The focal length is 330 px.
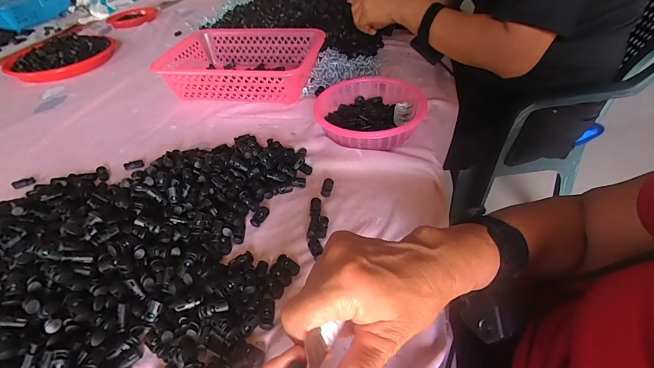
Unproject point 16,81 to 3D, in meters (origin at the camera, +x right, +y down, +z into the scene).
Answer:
(-0.692, -0.228, 0.741)

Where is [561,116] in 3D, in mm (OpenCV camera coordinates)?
(441, -126, 625)

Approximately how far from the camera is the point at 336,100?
22.56 inches

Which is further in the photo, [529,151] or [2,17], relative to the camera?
[2,17]

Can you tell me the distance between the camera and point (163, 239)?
1.217 feet

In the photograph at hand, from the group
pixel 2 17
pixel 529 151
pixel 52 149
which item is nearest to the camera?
pixel 52 149

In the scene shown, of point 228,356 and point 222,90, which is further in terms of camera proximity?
point 222,90

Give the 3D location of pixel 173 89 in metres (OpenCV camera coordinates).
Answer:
(-0.298, -0.182, 0.644)

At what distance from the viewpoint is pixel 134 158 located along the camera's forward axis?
1.735 ft

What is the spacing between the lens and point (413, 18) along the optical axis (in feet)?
2.031

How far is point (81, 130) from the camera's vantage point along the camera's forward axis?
602 mm

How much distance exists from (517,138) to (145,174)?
2.151 ft

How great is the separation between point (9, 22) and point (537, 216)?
4.833ft

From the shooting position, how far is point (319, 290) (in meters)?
0.198

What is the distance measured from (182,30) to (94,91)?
1.110 ft

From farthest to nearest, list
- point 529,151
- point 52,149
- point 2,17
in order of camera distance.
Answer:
point 2,17, point 529,151, point 52,149

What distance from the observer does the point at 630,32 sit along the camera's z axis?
592 millimetres

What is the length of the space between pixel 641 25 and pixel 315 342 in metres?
0.802

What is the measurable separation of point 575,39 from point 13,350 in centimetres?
80.9

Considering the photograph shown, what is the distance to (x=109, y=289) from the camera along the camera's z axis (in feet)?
1.050

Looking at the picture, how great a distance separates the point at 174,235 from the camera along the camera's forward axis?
382 millimetres

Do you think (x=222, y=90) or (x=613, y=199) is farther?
(x=222, y=90)

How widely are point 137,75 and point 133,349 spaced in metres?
0.629
